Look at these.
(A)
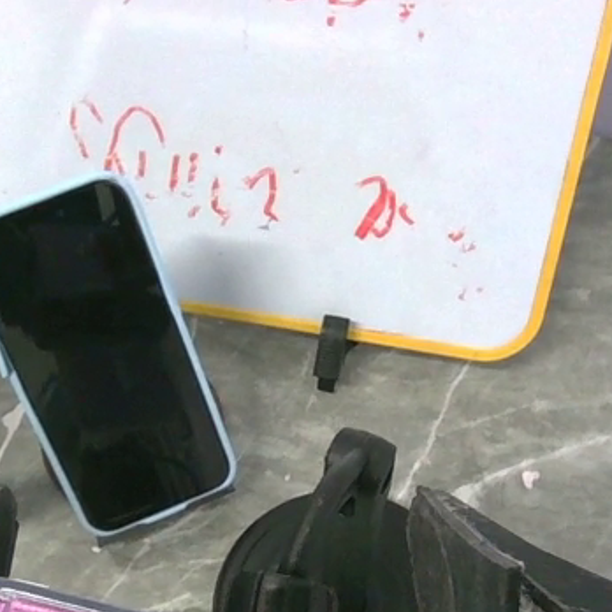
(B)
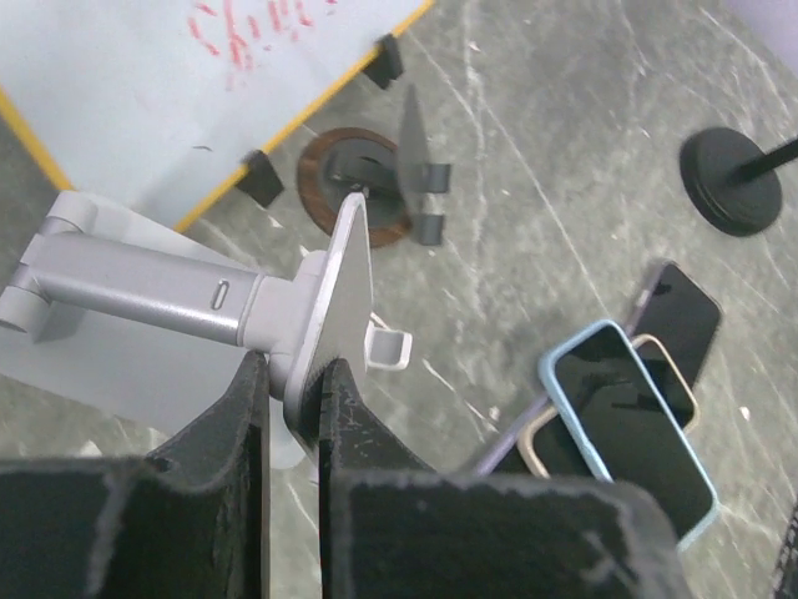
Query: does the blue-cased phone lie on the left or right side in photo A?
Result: left
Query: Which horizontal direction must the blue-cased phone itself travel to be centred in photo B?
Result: left
